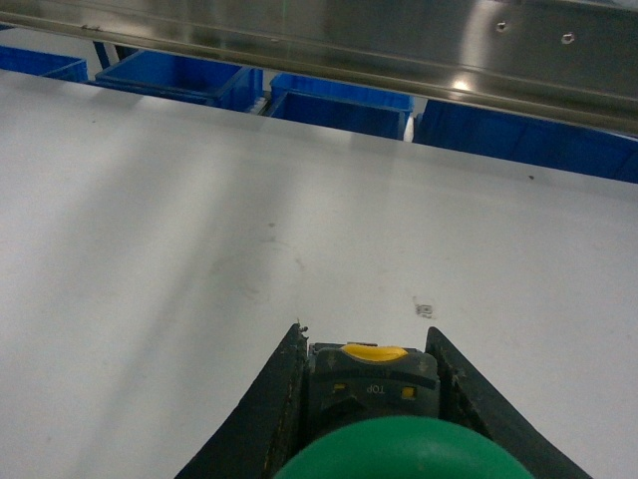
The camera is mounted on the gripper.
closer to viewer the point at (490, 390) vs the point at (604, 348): the point at (490, 390)
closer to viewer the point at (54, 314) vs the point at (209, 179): the point at (54, 314)
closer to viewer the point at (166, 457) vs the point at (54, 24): the point at (166, 457)
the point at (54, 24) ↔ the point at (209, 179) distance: 228 millimetres
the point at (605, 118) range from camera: 378 millimetres
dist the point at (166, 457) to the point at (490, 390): 233 millimetres
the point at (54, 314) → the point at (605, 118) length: 508 millimetres
